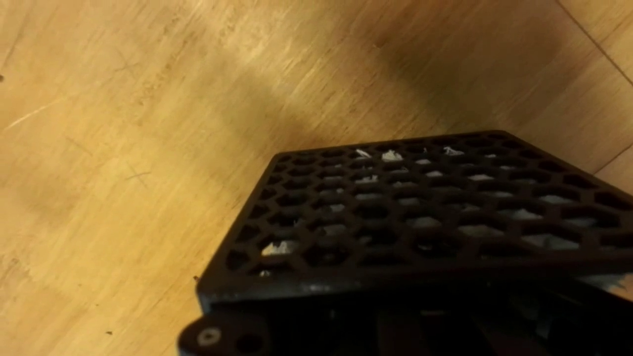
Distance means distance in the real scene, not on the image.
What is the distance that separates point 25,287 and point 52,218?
7.0cm

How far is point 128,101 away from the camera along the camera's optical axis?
0.707 ft

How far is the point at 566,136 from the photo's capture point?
215mm

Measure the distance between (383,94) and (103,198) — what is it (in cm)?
19.3

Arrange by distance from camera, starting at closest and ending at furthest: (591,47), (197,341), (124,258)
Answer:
1. (197,341)
2. (591,47)
3. (124,258)

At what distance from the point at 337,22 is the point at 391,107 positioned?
0.06 metres

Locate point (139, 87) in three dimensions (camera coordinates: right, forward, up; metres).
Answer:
(-0.104, 0.212, 0.054)

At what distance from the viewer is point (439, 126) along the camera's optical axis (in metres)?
0.22

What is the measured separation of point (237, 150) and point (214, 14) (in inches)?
3.04

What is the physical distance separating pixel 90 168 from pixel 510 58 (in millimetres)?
261

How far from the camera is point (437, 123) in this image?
215 mm

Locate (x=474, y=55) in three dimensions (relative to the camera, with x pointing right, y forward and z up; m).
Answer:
(0.086, 0.200, 0.069)

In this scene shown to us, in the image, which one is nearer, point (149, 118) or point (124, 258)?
point (149, 118)

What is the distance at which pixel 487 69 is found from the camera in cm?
20.2

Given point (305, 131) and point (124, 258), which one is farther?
point (124, 258)

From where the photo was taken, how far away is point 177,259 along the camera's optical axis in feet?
0.85

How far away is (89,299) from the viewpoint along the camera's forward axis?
27.6cm

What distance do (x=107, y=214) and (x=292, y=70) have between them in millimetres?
160

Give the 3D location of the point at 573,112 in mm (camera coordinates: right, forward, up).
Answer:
(148, 210, 39)

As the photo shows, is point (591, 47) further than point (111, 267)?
No

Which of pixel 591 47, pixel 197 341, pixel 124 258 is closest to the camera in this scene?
pixel 197 341

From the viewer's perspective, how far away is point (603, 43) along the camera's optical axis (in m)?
0.20

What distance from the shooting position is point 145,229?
0.819 ft
